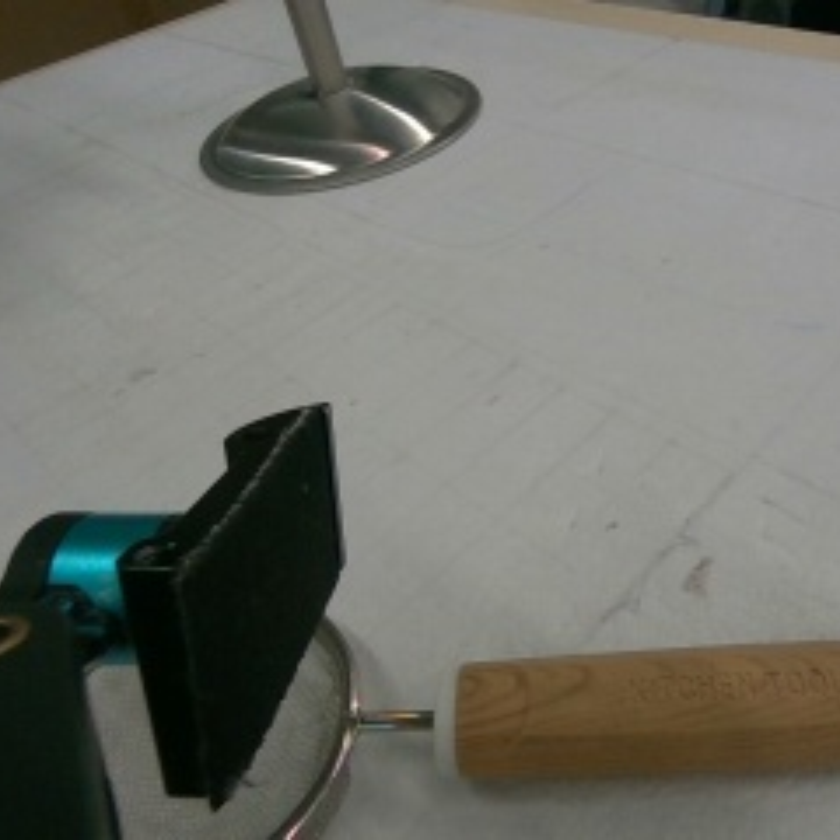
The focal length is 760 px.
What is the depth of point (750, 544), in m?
0.179
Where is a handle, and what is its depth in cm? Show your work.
Position in the image: (705, 712)
Endpoints: (734, 644), (739, 774)
Apparent size = √((739 − 734)² + (774 − 644)²) = 130 px
Actual size ≈ 2.2 cm
Distance = focal length × actual size / apparent size = 760 × 2.2 / 130 = 12.9 cm
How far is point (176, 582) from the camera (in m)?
0.064
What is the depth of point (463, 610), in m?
0.176
